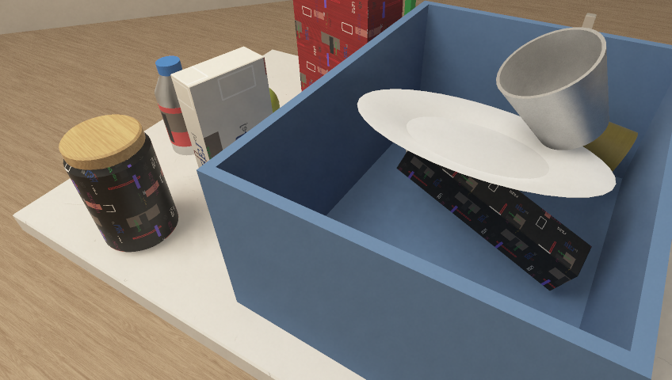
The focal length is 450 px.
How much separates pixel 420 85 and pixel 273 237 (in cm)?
40.2

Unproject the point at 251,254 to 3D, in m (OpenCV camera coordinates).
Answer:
(-0.069, 0.053, 0.371)

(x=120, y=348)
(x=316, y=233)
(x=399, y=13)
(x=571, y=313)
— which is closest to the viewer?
(x=316, y=233)

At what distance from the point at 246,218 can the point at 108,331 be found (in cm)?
122.9

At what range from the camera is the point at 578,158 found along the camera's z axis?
0.41m

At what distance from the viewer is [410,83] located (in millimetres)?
616

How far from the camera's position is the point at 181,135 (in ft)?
2.01

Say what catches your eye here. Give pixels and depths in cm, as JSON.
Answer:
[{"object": "jar", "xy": [120, 181], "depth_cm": 43.8}, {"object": "box", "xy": [504, 221], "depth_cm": 40.9}, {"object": "plate", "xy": [483, 143], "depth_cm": 41.3}, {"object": "cup", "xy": [554, 70], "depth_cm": 42.8}]

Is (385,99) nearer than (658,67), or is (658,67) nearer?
(385,99)

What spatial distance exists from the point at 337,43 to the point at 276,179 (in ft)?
0.94

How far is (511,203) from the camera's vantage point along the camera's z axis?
0.42 meters

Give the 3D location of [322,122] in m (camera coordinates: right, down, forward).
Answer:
(-0.013, -0.068, 0.452)

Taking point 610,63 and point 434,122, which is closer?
point 434,122

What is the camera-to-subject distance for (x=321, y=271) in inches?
12.75

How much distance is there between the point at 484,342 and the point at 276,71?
2.152ft

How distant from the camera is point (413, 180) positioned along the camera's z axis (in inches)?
17.83

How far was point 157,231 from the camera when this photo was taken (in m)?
0.50

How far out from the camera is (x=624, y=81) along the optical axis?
0.50 m
